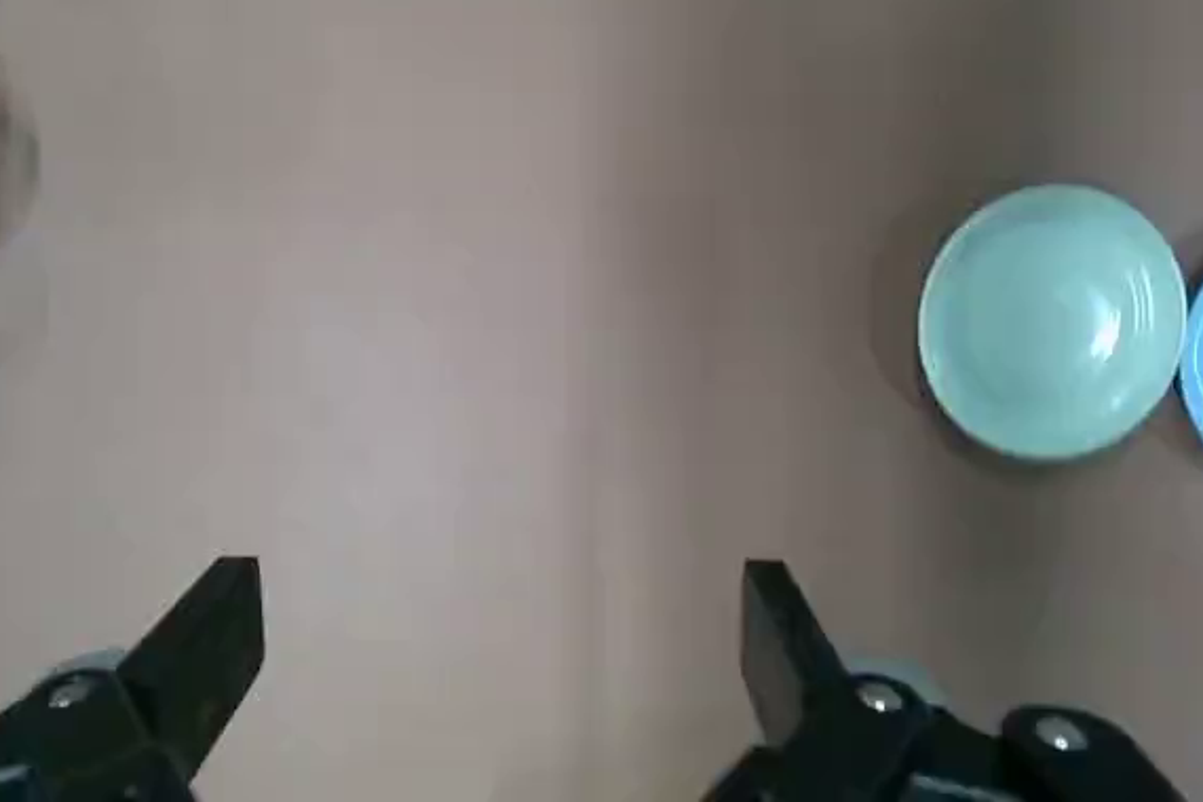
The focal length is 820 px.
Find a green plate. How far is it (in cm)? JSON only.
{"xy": [1054, 323], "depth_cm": 56.6}
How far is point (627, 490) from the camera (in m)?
0.628
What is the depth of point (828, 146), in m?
0.601
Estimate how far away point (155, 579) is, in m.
0.636
